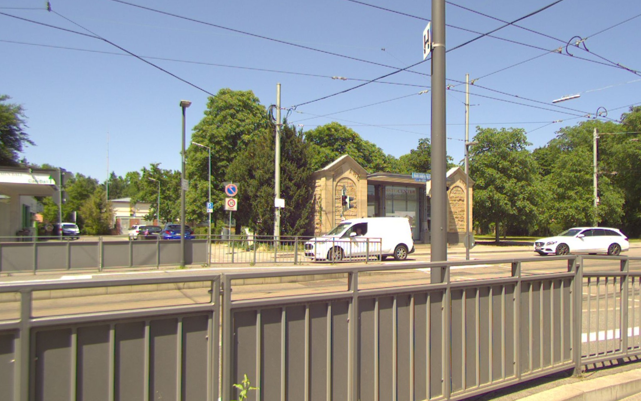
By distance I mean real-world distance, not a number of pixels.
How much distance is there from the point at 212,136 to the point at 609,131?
42.0 m

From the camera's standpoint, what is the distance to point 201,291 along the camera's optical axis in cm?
936

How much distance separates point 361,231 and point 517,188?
20.0 m

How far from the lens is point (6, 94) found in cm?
2850

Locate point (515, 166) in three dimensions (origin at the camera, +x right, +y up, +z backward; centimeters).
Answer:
(1498, 250, -3178)

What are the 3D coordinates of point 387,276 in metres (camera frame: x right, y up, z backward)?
(1.90, -2.08, -11.81)

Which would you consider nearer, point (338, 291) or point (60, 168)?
point (338, 291)

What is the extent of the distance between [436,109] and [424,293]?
6716mm

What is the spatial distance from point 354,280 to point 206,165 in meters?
30.6

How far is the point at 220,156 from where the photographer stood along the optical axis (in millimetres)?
38048

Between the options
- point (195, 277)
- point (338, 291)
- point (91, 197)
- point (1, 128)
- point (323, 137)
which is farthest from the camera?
point (91, 197)

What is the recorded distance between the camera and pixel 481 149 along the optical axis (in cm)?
3266

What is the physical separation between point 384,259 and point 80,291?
10.4 m

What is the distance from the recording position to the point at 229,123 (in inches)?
1497

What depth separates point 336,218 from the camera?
24.6 meters

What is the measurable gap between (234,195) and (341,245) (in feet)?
39.1

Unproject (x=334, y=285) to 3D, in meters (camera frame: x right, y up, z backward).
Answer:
(0.34, -1.95, -10.04)

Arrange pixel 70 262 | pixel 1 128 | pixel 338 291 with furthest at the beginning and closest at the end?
pixel 1 128, pixel 70 262, pixel 338 291

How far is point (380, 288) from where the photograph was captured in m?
9.44

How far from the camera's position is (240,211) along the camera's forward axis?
25515mm

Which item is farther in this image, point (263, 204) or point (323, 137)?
point (323, 137)

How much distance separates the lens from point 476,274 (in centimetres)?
1209

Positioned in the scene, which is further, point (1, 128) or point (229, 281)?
point (1, 128)
